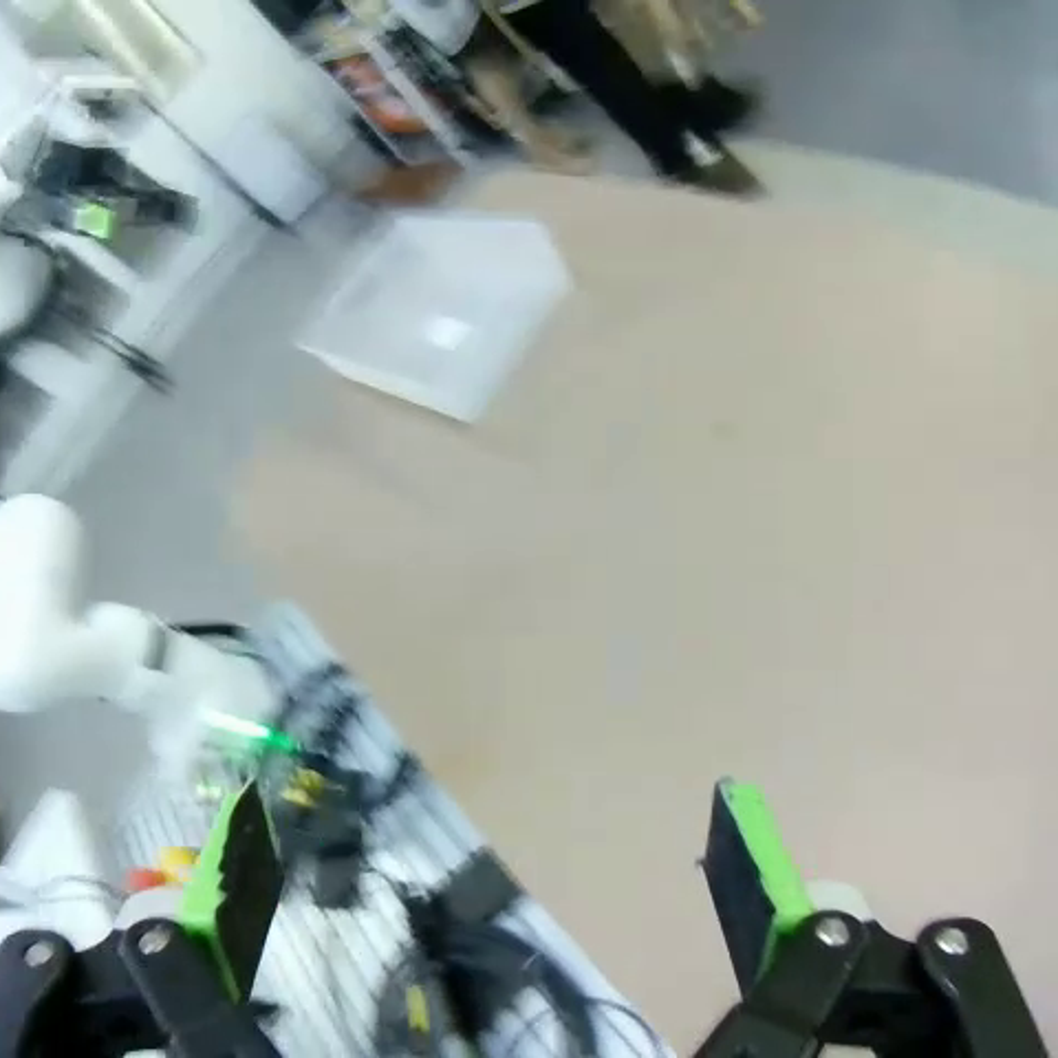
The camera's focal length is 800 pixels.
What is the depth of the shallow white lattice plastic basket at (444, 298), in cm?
88.9
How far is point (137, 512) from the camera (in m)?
2.991
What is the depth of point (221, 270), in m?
3.512
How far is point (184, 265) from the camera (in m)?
3.433
